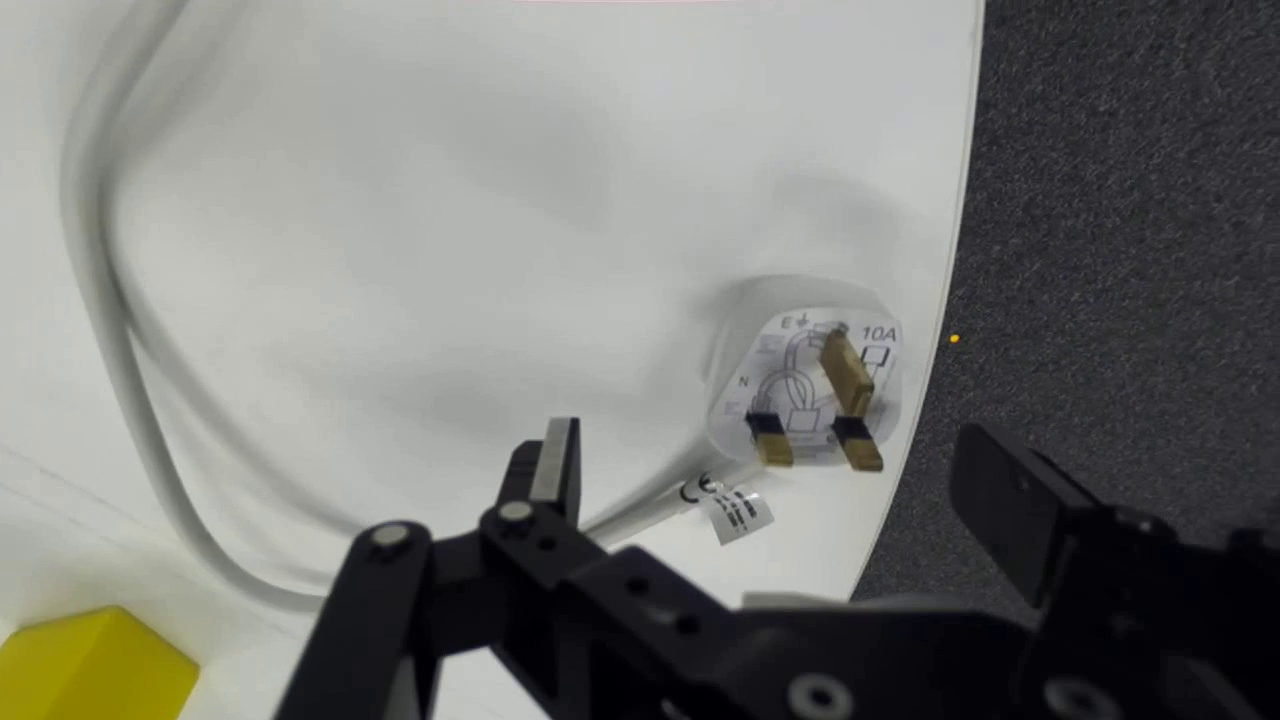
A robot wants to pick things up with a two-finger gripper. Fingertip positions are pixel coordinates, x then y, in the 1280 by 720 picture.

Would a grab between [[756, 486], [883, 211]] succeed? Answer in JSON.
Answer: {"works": true}

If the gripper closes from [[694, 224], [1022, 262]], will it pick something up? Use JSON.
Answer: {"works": false, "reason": "misses"}

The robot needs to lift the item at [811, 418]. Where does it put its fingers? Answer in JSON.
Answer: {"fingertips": [[663, 413], [944, 322]]}

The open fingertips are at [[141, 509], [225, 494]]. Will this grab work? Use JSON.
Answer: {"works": true}

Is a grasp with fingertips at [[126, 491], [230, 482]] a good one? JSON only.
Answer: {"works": true}

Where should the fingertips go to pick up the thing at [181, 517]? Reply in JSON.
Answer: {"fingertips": [[136, 490], [223, 489]]}

